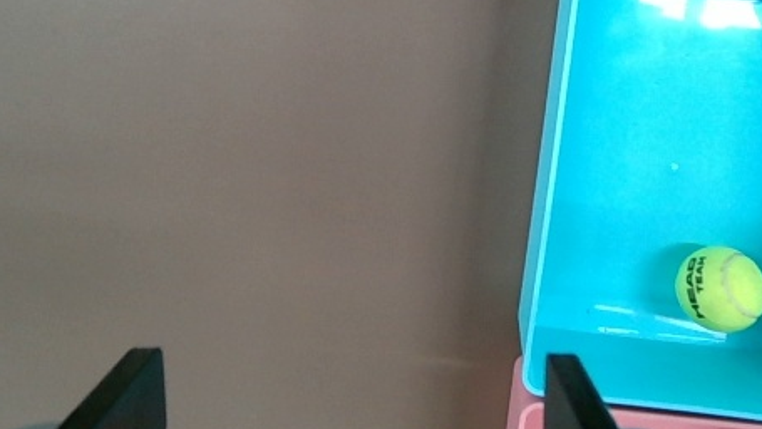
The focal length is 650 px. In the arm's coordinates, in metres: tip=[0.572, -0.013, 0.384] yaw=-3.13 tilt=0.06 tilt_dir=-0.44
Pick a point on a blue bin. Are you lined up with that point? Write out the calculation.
Blue bin: pixel (546, 161)
Going straight down, the gripper lands at: (411, 162)
Error right in the picture ≈ 0.097 m
Error up in the picture ≈ 0.012 m
Picture right, in the arm's axes = (cos(yaw), sin(yaw)) = (cos(-3.13), sin(-3.13)) = (-1.000, -0.012)
Picture up, in the arm's axes = (-sin(yaw), cos(yaw)) = (0.012, -1.000)
Move = error right × picture right + error up × picture up = 0.097 × (-1.000, -0.012) + 0.012 × (0.012, -1.000) = (-0.097, -0.013) m
Goal = tip + move = (0.572, -0.013) + (-0.097, -0.013) = (0.475, -0.026) m
Length of the move = √((-0.097)² + (-0.013)²) = 0.098 m
Lined up (within 0.02 m)? 0.098 ≥ 0.02, so no
